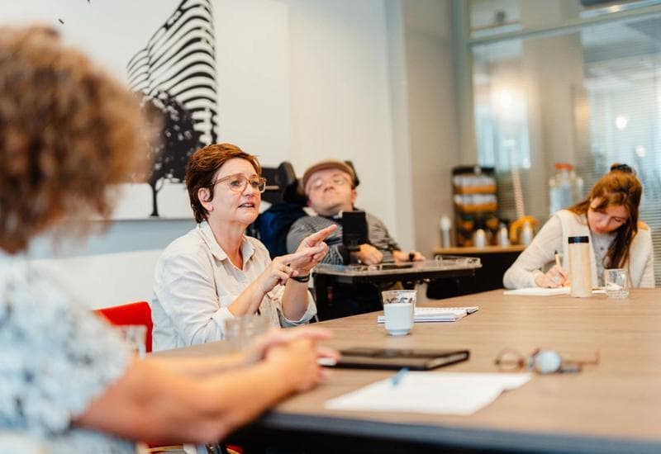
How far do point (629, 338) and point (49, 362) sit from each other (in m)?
1.39

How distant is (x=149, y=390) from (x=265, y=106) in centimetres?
392

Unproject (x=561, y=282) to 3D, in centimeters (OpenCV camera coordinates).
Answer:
(100, 24, 348)

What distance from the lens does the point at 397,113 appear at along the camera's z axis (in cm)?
629

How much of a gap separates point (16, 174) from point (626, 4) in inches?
241

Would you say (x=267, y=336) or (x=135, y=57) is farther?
(x=135, y=57)

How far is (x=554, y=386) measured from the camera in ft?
4.40

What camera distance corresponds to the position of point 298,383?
1.37 meters

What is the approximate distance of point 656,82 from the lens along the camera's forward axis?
6.18 m

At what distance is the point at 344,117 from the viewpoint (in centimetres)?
578

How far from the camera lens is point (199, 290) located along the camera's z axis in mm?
2594

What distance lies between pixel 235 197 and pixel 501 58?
450cm

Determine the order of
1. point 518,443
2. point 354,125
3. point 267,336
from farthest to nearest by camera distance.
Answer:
point 354,125, point 267,336, point 518,443

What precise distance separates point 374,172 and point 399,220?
0.46 m

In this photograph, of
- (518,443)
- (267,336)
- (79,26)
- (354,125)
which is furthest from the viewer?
(354,125)

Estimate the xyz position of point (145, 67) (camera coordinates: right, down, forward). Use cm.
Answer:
(-92, -80, 399)

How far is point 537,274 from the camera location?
3.65 meters

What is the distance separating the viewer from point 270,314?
2814 millimetres

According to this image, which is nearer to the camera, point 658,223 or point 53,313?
point 53,313

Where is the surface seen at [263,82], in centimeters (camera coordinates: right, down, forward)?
(-41, -88, 488)

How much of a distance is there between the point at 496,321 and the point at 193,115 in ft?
8.02

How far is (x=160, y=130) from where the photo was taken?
4.07 m

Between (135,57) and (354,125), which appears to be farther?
(354,125)
